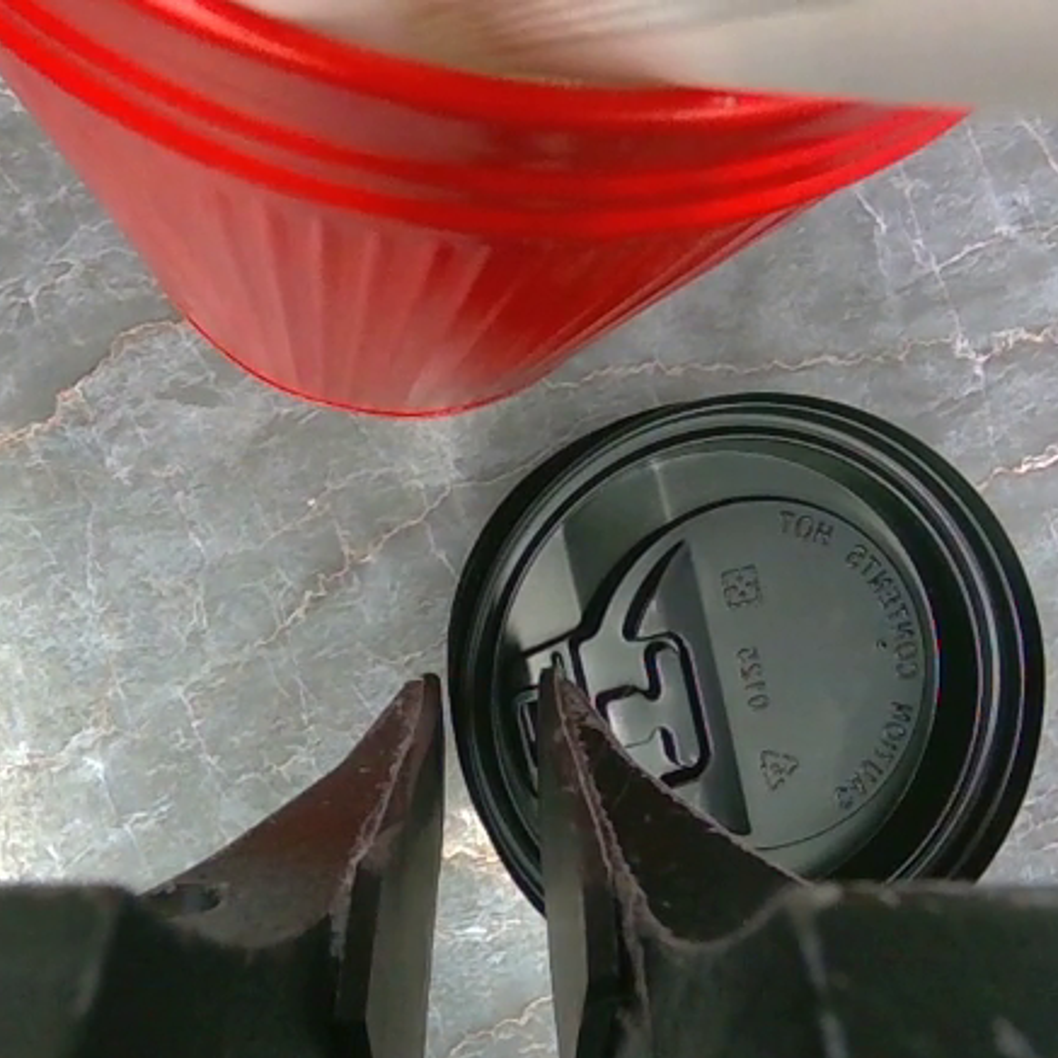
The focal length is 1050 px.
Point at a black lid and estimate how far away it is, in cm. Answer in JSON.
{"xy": [744, 558], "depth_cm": 16.7}
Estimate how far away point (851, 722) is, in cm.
17.2
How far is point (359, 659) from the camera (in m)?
0.208
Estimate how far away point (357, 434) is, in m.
0.205
